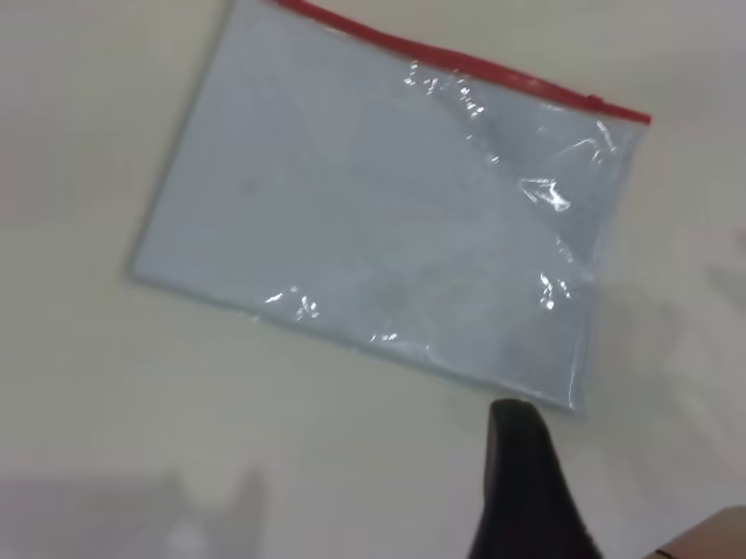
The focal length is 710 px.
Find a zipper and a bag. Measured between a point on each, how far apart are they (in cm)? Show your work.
Zipper: pixel (467, 64), depth ≈ 53.8 cm
Bag: pixel (385, 221), depth ≈ 49.5 cm
Difference across the image ≈ 13.7 cm
Depth difference = 53.8 − 49.5 = 4.3 cm
Straight-line distance = √(difference across the image² + depth difference²) = √(13.7² + 4.3²) = 14.4 cm
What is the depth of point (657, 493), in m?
0.50
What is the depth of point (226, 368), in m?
0.44
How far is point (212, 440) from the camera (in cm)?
42.3
